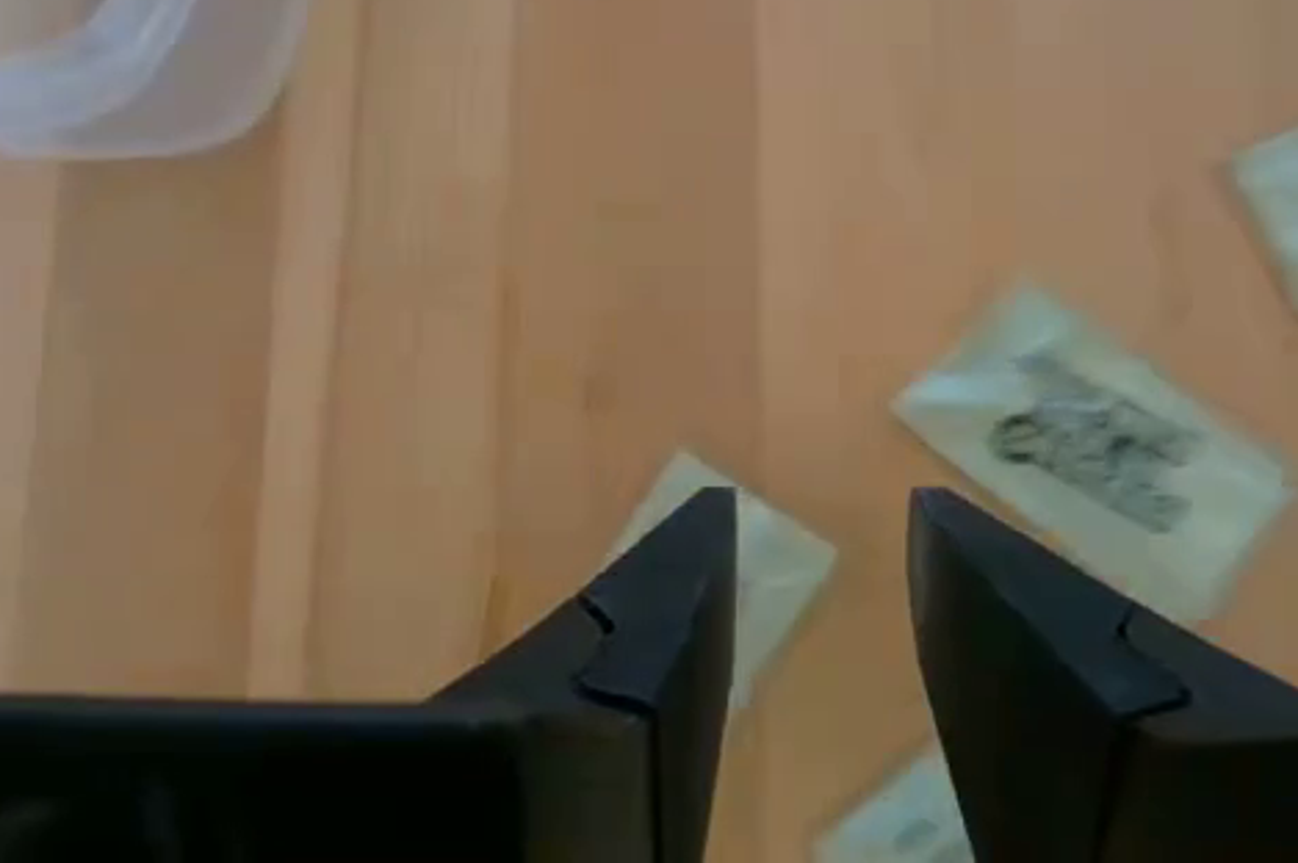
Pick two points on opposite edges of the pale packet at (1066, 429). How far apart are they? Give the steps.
Physical size ≈ 6.5 cm
Edge pixels: (954, 348), (1243, 558)
Size in pixels = sqrt((1243 - 954)^2 + (558 - 348)^2) = 357 px
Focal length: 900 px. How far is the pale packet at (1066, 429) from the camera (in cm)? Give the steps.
Distance from the camera = focal length * physical size / size in pixels = 900 * 6.5 / 357 = 16.4 cm
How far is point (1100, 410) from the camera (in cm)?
17.2
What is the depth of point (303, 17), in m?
0.198
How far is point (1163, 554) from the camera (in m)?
0.166
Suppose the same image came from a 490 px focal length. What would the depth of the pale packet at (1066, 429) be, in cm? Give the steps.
Distance from the camera = focal length * physical size / size in pixels = 490 * 6.5 / 357 = 8.9 cm
